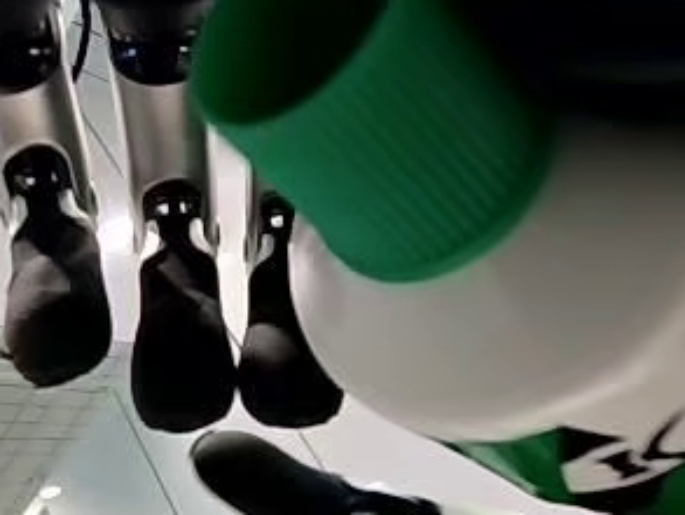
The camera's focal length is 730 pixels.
1. What is the true 3D distance from the point at (314, 410) to the point at (538, 324)? Round it.
approximately 3 inches
2. what is distance of the point at (181, 134) to the camera
Round it.
approximately 5 inches
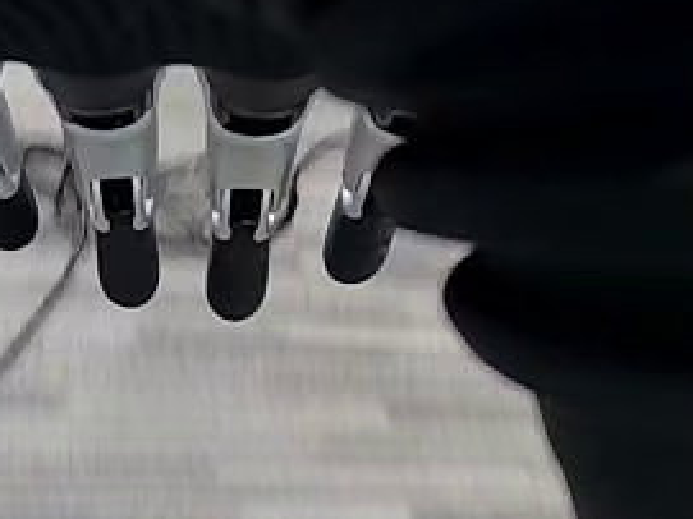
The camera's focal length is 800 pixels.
3. What is the true 3D distance from the point at (474, 182) to the point at (249, 341)? Round it.
approximately 27 inches
4. what is distance of the point at (249, 341) to the camera
Round it.
approximately 29 inches
